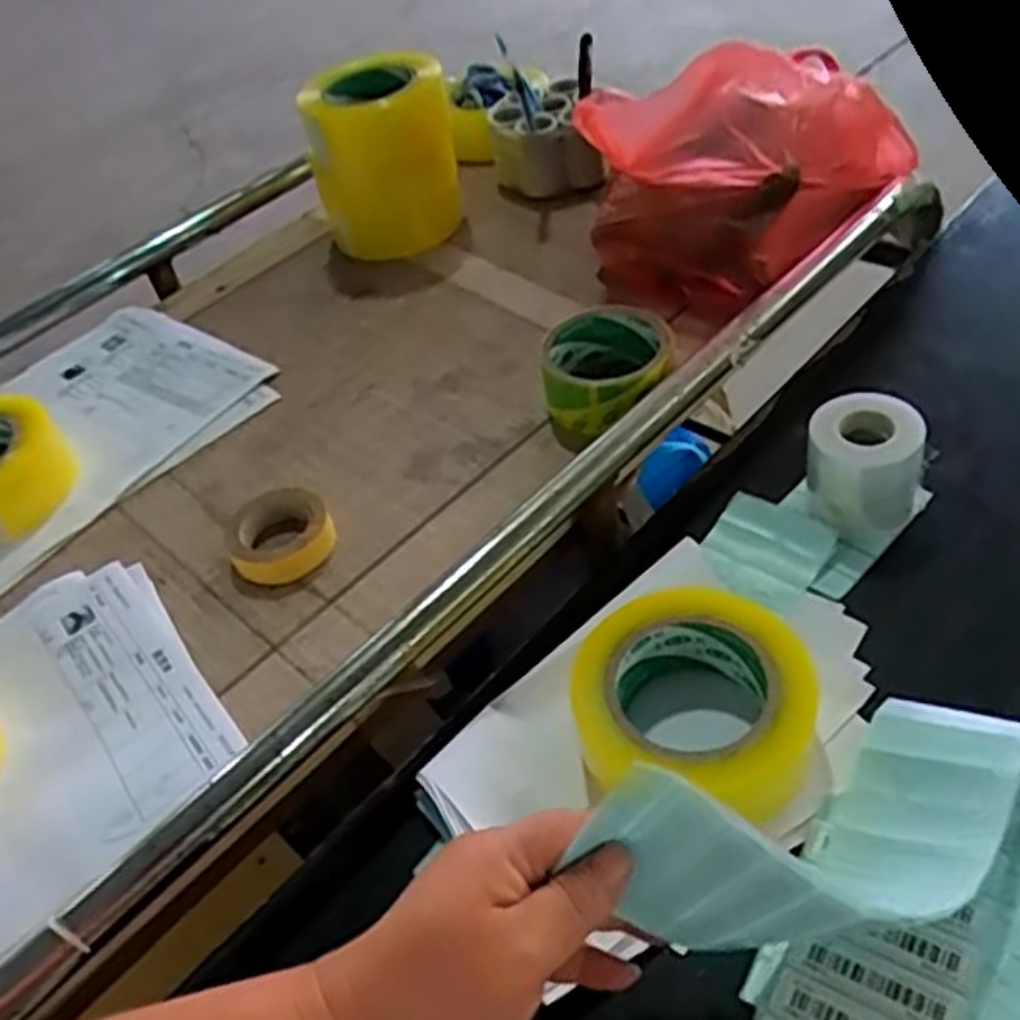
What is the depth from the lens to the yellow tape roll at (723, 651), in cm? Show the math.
Opposite edges: (568, 699), (820, 699)
Actual size parallel to the image plane ≈ 13.6 cm
Size in pixels = 820 - 568 = 252 px
Focal length ≈ 930 px
Distance = focal length × actual size / size in pixels = 930 × 13.6 / 252 = 50.2 cm
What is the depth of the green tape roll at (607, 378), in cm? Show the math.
Opposite edges: (552, 429), (668, 327)
Actual size parallel to the image plane ≈ 11.2 cm
Size in pixels = √((668 - 552)² + (429 - 327)²) = 154 px
Distance = focal length × actual size / size in pixels = 930 × 11.2 / 154 = 67.6 cm
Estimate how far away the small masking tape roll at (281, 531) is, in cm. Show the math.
Opposite edges: (225, 537), (337, 537)
Actual size parallel to the image plane ≈ 7.6 cm
Size in pixels = 337 - 225 = 112 px
Distance = focal length × actual size / size in pixels = 930 × 7.6 / 112 = 63.1 cm
